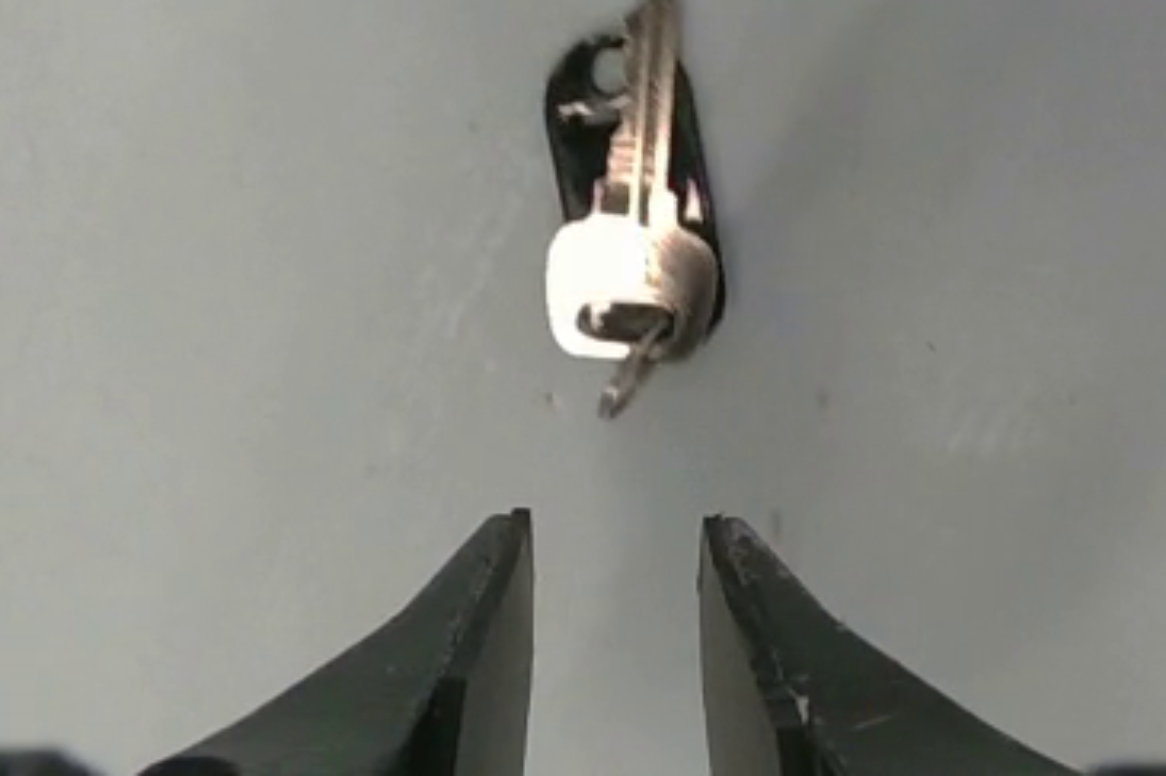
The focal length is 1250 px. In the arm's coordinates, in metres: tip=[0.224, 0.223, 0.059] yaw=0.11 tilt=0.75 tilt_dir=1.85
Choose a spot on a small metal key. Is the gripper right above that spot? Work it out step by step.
Small metal key: at (634, 263)
Spot straight below the gripper: (672, 457)
Error right in the picture: about -0.004 m
Error up in the picture: about 0.031 m
Picture right, in the arm's axes = (cos(yaw), sin(yaw)) = (cos(0.11), sin(0.11)) = (0.994, 0.110)
Picture up, in the arm's axes = (-sin(yaw), cos(yaw)) = (-0.110, 0.994)
Move = error right * picture right + error up * picture up = -0.004 * (0.994, 0.110) + 0.031 * (-0.110, 0.994) = (-0.007, 0.030) m
Goal = tip + move = (0.224, 0.223) + (-0.007, 0.030) = (0.217, 0.253) m
Length of the move = sqrt((-0.007)^2 + 0.030^2) = 0.031 m
Lined up (within 0.02 m)? 0.031 >= 0.02, so no
